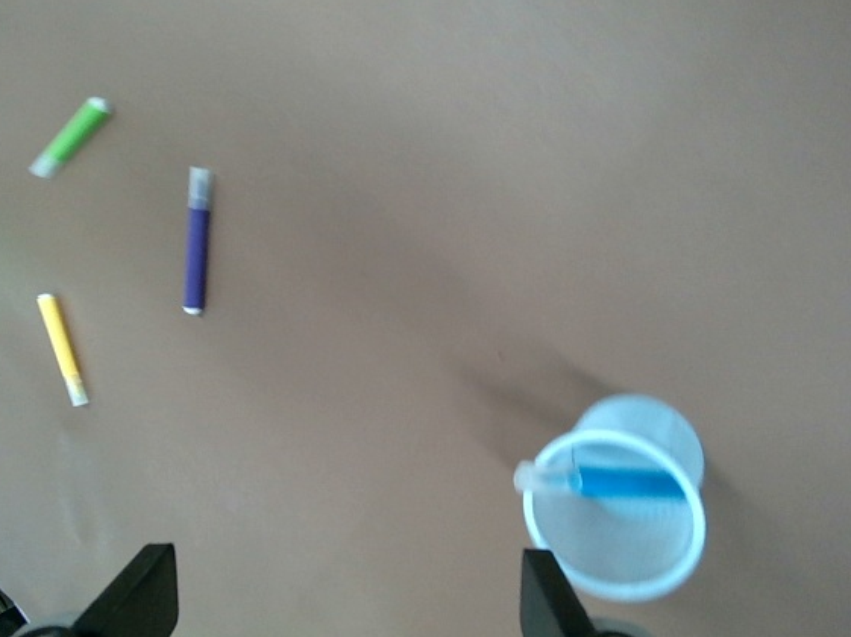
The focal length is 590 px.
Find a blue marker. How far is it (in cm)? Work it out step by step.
Position in the image: (199, 182)
Endpoints: (193, 314), (201, 169)
Size in the image = sqrt((201 - 193)^2 + (314 - 169)^2) = 145 px
True size ≈ 13.1 cm
Distance from the camera = focal length * true size / size in the image = 590 * 13.1 / 145 = 53.3 cm
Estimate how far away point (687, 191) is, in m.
0.340
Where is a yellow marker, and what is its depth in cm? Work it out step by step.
Position in the image: (47, 301)
Endpoints: (45, 295), (81, 404)
Size in the image = sqrt((81 - 45)^2 + (404 - 295)^2) = 115 px
True size ≈ 13.0 cm
Distance from the camera = focal length * true size / size in the image = 590 * 13.0 / 115 = 66.7 cm
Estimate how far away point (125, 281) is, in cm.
60.0
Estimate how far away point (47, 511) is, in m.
0.748
